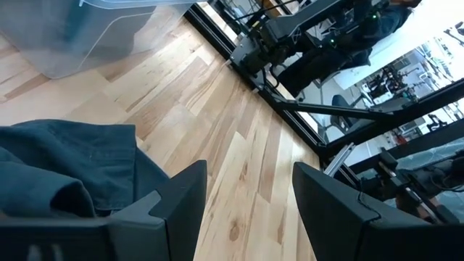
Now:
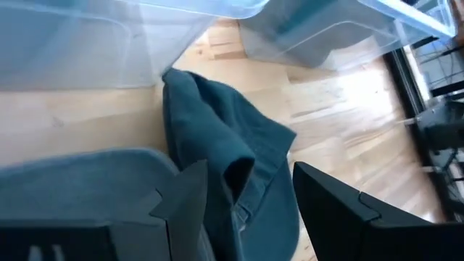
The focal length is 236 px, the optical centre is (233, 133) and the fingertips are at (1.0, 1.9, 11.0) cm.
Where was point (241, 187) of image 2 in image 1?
[85, 206]
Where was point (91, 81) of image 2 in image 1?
out of view
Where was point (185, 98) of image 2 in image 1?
out of view
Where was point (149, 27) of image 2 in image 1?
out of view
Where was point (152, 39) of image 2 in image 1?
out of view
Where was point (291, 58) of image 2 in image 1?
[98, 59]
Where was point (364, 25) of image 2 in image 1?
[138, 14]
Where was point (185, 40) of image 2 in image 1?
out of view
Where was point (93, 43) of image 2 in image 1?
out of view
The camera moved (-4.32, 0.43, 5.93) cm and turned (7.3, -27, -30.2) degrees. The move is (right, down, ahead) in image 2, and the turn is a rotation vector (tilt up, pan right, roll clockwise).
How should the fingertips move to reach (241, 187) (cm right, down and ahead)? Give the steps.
In image 1: (85, 206)
Lens distortion: small
Without the rotation = (85, 206) rotated by (-7.3, 27, 30.2) degrees = (186, 176)
Parallax in x = 186 - 241 = -55 px
Pixels from centre = 186 - 233 = -47 px
Depth = (focal length * move right - pixels from centre * move ahead) / parallax = (236 * (-4.32) - (-47) * 5.93) / (-55) = (-1019.52 - (-278.71)) / (-55) = -740.81 / (-55) = 13.5 cm
Right of the camera = (x - centre x) * depth / focal length = (241 - 233) * 13.5 / 236 = 0.5 cm
Down from the camera = (y - centre y) * depth / focal length = (187 - 133) * 13.5 / 236 = 3.1 cm
From the fingertips = (right, down, depth) - fingertips = (0.5, 3.1, 13.5) - (1.0, 1.9, 11.0) = (-0.5, 1.2, 2.5) cm
Would the fingertips close on that exact spot? no
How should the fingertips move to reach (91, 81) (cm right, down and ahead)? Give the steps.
In image 1: out of view, so can't triangulate
Estimated depth ~ 18.3 cm
Right of the camera ~ -11.2 cm
Down from the camera ~ -4.0 cm
From the fingertips = (right, down, depth) - fingertips = (-11.2, -4.0, 18.3) - (1.0, 1.9, 11.0) = (-12.2, -5.9, 7.3) cm
Would the fingertips close on that exact spot? no
